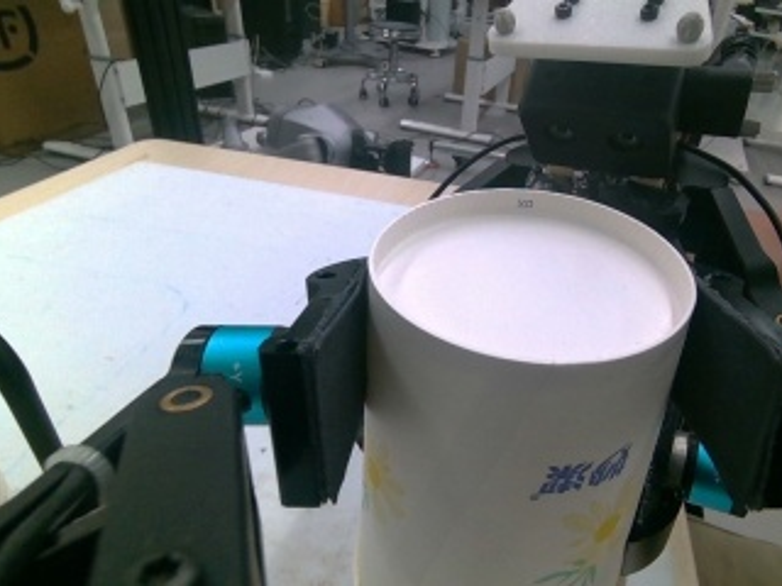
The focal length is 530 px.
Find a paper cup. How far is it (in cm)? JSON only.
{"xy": [531, 294], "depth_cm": 9.0}
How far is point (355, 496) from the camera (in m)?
0.247
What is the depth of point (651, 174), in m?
0.155
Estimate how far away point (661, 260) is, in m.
0.097
